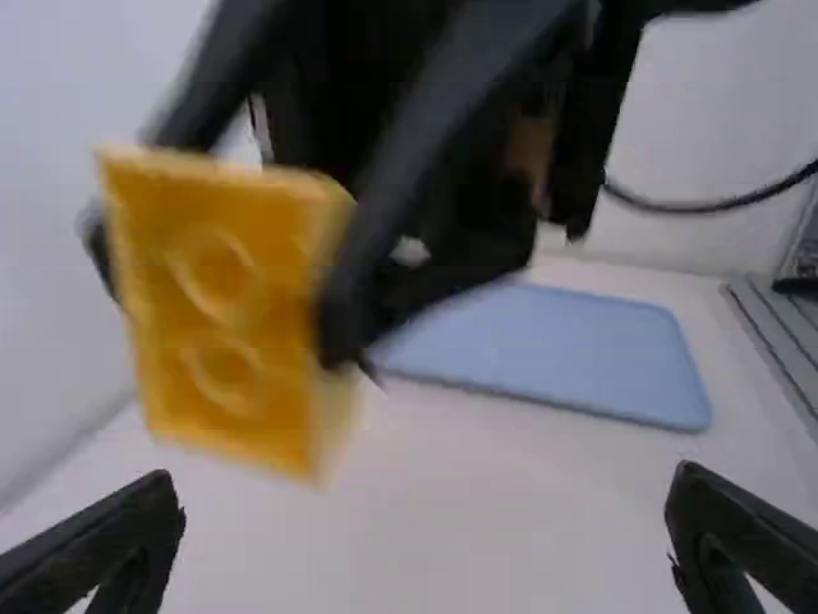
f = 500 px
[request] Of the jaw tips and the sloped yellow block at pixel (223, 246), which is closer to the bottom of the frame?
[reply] The jaw tips
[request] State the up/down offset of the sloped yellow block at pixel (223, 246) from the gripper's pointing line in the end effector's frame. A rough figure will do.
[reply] Up: 5 cm
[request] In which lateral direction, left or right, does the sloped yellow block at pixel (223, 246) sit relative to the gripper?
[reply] Left
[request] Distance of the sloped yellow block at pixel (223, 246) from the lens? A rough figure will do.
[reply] Approx. 6 cm
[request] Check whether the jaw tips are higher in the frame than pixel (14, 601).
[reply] Yes
